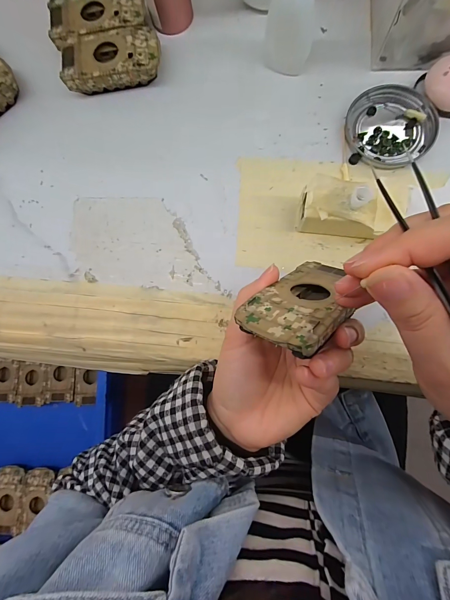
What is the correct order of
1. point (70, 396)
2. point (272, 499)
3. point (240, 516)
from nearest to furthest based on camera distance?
point (240, 516)
point (272, 499)
point (70, 396)

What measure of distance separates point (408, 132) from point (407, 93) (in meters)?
0.040

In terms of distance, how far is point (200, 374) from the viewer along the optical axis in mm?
218

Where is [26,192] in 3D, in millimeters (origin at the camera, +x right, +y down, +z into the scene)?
(-201, -109, 296)

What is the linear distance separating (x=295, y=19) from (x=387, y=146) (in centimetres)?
13.9

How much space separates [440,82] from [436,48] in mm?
36

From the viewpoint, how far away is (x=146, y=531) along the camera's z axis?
0.541ft

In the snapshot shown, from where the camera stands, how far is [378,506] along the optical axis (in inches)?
8.44

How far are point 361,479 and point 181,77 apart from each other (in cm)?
41.8

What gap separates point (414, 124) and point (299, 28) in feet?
0.447

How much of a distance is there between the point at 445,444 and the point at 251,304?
143mm

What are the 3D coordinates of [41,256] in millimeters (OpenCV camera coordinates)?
(-178, -42, 283)

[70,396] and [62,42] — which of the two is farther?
[70,396]

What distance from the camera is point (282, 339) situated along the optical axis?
14.8 cm

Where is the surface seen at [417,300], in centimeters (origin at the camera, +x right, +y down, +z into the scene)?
(7.9, 0.0, 11.9)

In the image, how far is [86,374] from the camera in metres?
0.488

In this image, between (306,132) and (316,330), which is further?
(306,132)

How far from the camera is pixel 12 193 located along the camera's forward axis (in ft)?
0.975

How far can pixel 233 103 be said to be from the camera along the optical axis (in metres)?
0.293

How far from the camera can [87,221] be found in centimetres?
28.6

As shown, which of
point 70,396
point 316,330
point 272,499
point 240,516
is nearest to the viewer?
point 316,330

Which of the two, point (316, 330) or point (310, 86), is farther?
point (310, 86)

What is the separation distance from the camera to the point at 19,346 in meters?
0.273
